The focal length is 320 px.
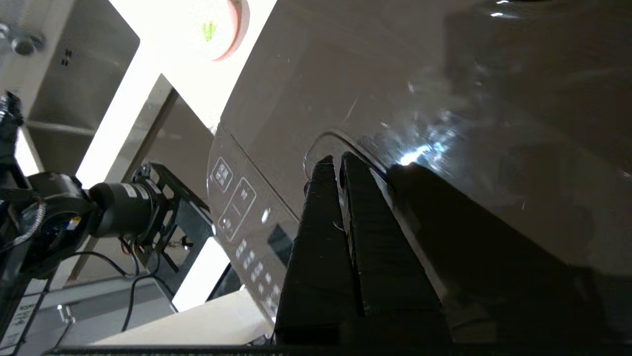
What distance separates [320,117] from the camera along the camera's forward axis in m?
0.18

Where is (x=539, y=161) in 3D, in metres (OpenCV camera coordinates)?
(0.081, -0.007, 0.115)

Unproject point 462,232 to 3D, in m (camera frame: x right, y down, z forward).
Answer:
(0.061, 0.022, 0.132)

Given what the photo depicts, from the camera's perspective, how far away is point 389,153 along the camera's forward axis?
0.15 metres

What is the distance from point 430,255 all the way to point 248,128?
0.14m

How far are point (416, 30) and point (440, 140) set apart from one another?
2.06 inches

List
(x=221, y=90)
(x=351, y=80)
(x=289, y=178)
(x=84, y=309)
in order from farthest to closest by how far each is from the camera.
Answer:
(x=84, y=309) > (x=221, y=90) > (x=289, y=178) > (x=351, y=80)

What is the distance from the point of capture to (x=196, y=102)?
21.37 inches

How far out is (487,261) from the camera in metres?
0.12

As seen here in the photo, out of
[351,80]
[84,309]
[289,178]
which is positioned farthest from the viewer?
[84,309]

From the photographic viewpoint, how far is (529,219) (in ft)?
0.38

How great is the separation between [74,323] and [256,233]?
1135mm

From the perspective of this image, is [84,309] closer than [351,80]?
No

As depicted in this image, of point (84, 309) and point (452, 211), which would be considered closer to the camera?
point (452, 211)

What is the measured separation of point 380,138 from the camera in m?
0.16

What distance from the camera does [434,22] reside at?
140 millimetres

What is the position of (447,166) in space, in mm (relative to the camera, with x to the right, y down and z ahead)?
(56, -6, 137)

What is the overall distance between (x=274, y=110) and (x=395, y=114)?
0.274 feet

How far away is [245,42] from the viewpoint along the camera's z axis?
49.1 centimetres

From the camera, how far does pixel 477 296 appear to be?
0.13 metres

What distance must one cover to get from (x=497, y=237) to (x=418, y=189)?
3.7cm

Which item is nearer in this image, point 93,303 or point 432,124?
point 432,124

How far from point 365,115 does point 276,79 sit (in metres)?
0.07
